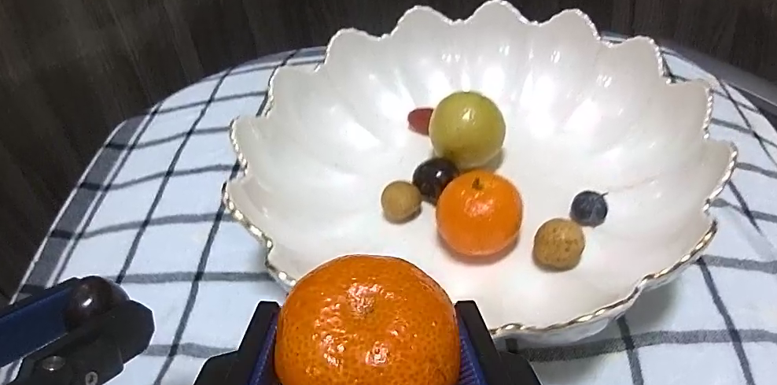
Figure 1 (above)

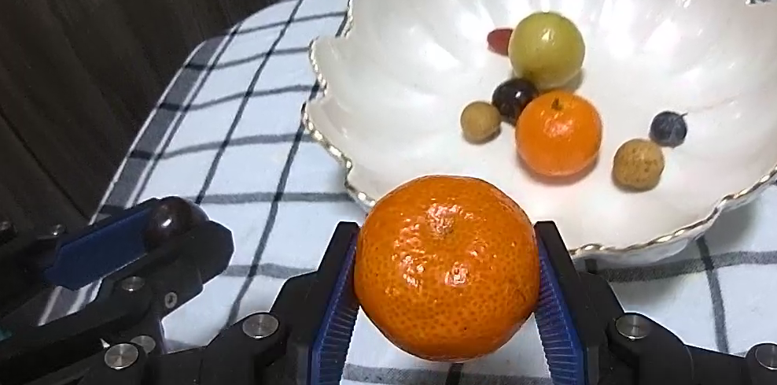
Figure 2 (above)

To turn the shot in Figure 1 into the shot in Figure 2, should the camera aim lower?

yes

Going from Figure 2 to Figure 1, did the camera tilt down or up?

up

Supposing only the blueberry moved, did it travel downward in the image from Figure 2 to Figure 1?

yes

